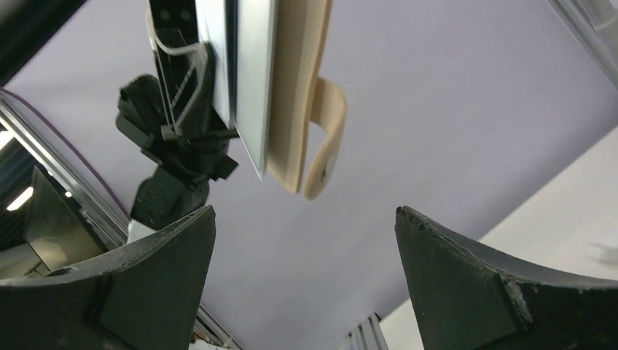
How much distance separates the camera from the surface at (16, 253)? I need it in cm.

382.9 cm

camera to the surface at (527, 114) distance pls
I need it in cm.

66.3 cm

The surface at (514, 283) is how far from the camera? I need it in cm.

6.4 cm

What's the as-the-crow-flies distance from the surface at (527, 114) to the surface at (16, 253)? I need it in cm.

523.7 cm

